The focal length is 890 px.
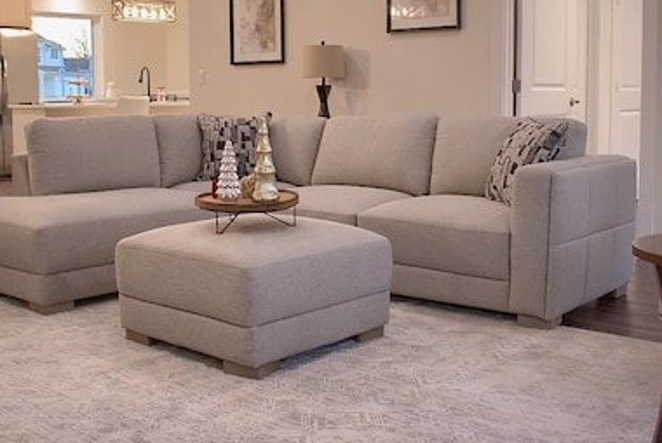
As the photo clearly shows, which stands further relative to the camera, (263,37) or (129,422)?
(263,37)

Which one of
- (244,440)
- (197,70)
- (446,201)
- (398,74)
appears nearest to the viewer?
(244,440)

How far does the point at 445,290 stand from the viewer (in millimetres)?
4134

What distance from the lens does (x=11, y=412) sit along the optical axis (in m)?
2.90

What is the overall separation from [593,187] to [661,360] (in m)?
0.87

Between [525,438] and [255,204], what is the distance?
4.66 ft

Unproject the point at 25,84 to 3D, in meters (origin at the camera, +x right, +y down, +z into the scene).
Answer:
(-3.67, -1.64, 10.48)

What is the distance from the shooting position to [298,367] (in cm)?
337

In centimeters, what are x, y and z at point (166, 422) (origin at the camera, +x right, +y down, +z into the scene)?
(-51, 63, 281)

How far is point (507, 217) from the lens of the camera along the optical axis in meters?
4.03

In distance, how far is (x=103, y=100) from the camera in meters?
10.9

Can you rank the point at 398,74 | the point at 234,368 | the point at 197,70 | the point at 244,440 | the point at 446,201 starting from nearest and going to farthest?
the point at 244,440
the point at 234,368
the point at 446,201
the point at 398,74
the point at 197,70

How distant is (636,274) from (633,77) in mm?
3487

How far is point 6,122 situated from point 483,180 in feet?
23.3

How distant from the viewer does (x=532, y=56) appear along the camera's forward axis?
20.3ft

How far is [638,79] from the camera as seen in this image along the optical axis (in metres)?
8.12

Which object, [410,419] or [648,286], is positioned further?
[648,286]

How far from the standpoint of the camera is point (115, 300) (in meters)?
4.42

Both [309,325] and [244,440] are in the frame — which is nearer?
[244,440]

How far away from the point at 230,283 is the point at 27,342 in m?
1.05

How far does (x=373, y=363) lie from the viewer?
11.2ft

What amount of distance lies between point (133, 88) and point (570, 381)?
33.7 feet

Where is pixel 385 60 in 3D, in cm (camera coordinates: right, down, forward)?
(41, -120, 664)
